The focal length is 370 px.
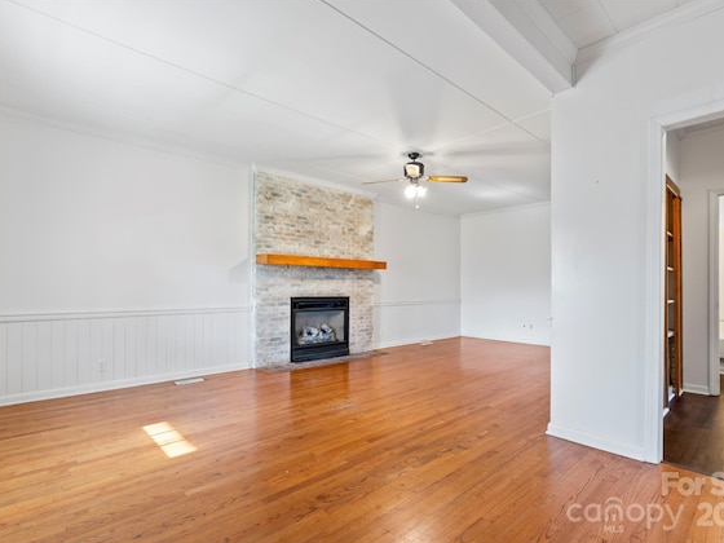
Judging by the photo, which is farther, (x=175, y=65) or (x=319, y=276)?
(x=319, y=276)

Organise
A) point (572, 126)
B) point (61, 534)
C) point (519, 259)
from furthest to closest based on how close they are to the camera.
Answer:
point (519, 259) → point (572, 126) → point (61, 534)

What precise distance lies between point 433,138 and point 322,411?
323 centimetres

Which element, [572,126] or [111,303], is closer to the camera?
[572,126]

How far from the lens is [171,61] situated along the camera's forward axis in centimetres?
292

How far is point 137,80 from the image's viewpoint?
10.6 ft

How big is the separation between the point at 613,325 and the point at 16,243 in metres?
5.55

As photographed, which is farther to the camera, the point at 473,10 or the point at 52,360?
the point at 52,360

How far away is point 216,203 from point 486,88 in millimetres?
3844

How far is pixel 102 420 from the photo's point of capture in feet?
11.2

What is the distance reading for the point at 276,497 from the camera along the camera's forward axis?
2.14 m

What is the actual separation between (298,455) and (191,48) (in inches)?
120

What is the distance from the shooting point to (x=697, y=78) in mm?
2237

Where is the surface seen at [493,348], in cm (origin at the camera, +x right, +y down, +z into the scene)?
(254, 148, 690)

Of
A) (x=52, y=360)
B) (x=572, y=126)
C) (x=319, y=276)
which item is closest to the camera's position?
(x=572, y=126)

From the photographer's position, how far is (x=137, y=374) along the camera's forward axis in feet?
15.0

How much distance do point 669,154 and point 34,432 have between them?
6.42 meters

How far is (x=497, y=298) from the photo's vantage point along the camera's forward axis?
26.3 feet

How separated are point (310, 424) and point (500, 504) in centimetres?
174

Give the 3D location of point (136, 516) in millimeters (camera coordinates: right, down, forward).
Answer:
(-1197, 1307, 2016)

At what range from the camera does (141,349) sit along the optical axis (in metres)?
4.61

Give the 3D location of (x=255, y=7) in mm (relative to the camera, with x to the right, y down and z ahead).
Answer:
(-658, -1648, 2321)

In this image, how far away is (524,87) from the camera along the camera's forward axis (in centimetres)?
308
